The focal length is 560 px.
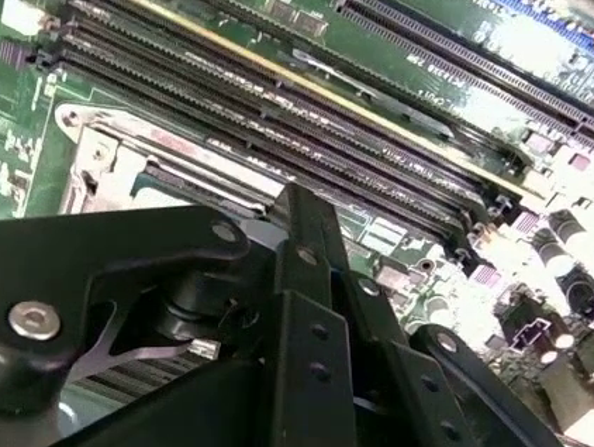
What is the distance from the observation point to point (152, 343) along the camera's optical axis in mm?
105

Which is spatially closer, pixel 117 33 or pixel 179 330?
pixel 179 330

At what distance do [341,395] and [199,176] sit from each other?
0.379 ft

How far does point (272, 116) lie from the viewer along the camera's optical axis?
0.558ft

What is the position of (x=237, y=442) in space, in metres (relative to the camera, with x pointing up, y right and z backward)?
(-0.029, -0.008, -0.071)

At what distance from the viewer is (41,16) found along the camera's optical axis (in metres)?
0.146

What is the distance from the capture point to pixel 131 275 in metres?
0.091

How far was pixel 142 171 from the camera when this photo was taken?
0.585 feet

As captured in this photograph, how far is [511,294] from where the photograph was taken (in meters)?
0.204

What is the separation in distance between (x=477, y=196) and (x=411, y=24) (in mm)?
60

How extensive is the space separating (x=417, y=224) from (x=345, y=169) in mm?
30

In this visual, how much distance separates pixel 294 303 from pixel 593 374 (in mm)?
154

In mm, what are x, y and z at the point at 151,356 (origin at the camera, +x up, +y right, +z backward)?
(-26, -29, -107)

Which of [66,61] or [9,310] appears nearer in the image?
[9,310]

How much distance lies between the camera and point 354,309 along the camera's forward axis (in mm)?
114

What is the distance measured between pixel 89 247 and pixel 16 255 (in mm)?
12

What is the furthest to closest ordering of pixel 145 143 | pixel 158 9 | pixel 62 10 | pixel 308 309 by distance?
pixel 145 143
pixel 62 10
pixel 158 9
pixel 308 309

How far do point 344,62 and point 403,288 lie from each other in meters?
0.084

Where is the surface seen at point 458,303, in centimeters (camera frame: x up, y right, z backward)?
(-2.9, 5.9, -20.6)

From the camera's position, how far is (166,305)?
0.106 metres

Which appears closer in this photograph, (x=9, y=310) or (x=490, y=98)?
(x=9, y=310)

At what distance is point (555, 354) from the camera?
7.92 inches

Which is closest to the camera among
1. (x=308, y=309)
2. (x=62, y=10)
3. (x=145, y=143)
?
(x=308, y=309)
